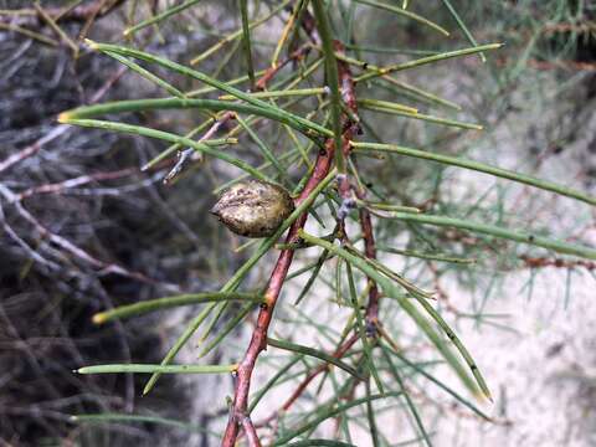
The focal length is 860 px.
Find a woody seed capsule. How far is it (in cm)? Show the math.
Position in the image: (253, 207)
Opposite edges: (211, 210), (293, 205)
Size in the image = √((293 − 211)² + (210 − 205)²) = 82 px
Actual size ≈ 2.2 cm
Distance from the camera = focal length × actual size ÷ size in the image = 860 × 2.2 ÷ 82 = 23.1 cm
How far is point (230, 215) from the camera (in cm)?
22.8
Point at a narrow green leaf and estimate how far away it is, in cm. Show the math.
Position in the image: (209, 82)
Opposite edges: (87, 40), (330, 132)
Size in the image = √((330 − 87)² + (132 − 40)²) = 260 px
Actual size ≈ 7.1 cm
Distance from the camera = focal length × actual size ÷ size in the image = 860 × 7.1 ÷ 260 = 23.5 cm
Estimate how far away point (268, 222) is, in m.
0.225
